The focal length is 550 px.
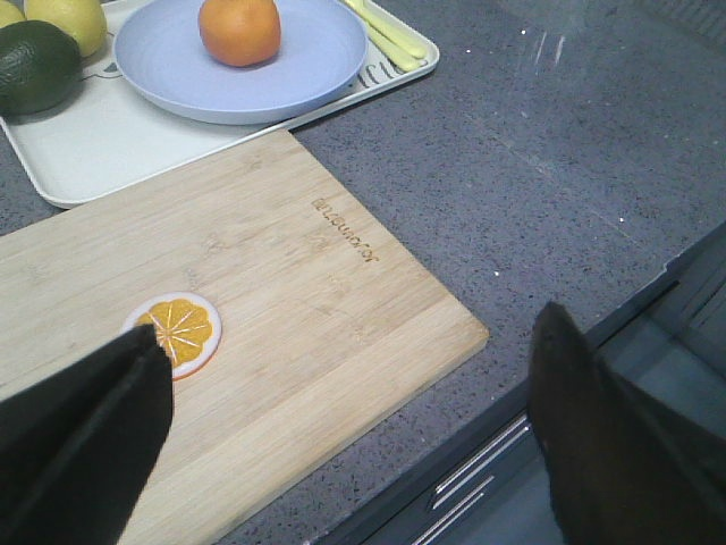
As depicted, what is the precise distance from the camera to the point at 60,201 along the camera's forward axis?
38.9 cm

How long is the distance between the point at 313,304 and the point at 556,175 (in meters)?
0.240

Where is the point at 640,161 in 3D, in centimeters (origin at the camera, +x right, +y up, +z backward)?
(23.4, 7.2, -47.4)

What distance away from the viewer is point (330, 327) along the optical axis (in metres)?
0.334

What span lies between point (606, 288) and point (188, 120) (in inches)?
13.93

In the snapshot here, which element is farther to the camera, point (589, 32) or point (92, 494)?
point (589, 32)

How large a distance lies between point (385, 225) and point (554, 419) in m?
0.320

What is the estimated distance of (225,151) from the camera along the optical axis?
432 mm

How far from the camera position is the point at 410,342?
1.088 feet

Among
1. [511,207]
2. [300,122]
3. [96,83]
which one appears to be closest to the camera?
[511,207]

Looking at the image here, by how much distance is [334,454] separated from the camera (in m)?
0.295

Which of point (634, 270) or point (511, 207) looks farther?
point (511, 207)

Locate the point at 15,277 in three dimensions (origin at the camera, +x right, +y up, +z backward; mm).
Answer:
(-214, -19, -344)

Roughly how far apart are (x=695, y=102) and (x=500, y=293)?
1.060 ft

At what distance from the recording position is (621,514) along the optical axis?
77mm

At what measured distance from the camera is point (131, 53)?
1.627ft

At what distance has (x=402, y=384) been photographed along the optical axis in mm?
315

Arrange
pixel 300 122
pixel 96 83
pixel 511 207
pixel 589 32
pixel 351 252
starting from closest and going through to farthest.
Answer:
pixel 351 252, pixel 511 207, pixel 300 122, pixel 96 83, pixel 589 32

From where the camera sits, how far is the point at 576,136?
49.3 centimetres

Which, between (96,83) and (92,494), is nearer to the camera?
(92,494)

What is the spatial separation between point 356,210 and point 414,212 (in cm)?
5.0

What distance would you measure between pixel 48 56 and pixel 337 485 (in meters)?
0.387

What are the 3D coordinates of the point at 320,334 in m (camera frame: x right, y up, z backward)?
(-0.026, -0.052, -0.331)
